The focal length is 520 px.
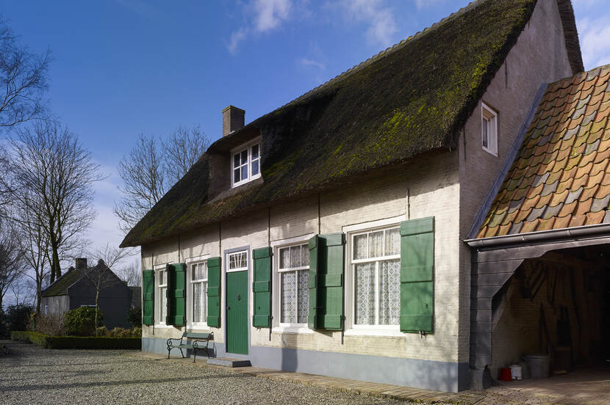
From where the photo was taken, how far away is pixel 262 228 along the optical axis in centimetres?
1090

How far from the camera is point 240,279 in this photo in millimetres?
11516

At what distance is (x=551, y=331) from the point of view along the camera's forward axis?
8.87m

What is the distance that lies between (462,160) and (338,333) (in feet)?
11.8

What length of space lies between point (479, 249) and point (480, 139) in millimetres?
1739

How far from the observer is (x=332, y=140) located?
984 centimetres

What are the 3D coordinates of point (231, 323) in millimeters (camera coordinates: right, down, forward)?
(-1659, 2760, 11688)

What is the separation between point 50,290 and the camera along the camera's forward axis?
3328 cm

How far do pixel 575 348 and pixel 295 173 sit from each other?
19.9ft

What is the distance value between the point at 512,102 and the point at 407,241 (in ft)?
10.3

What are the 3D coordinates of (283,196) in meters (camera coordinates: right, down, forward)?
(-0.40, -0.12, 9.48)

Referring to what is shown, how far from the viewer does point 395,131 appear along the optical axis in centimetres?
809

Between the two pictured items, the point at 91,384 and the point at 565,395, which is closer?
the point at 565,395

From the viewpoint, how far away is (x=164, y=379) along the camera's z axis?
30.3ft

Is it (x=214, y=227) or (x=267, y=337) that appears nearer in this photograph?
(x=267, y=337)

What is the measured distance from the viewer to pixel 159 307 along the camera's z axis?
15531 mm

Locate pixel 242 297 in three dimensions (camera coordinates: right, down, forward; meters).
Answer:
(-1.39, 2.11, 11.42)

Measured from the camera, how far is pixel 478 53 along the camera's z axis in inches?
318

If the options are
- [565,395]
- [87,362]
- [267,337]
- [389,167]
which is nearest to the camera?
[565,395]

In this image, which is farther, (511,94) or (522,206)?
(511,94)

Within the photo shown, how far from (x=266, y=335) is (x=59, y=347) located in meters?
11.5

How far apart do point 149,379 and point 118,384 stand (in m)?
0.67

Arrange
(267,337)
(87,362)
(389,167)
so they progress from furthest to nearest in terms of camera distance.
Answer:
1. (87,362)
2. (267,337)
3. (389,167)
